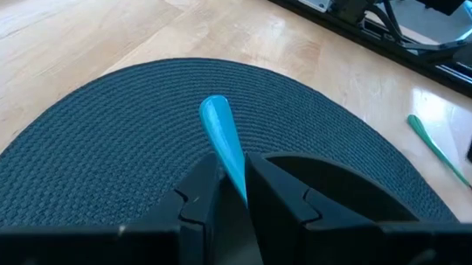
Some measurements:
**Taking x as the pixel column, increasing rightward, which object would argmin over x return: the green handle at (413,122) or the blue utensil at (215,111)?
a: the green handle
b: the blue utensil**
b

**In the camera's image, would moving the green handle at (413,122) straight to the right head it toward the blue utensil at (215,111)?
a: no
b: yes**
a

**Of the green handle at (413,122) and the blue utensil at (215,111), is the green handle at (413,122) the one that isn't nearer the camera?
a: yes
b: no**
a

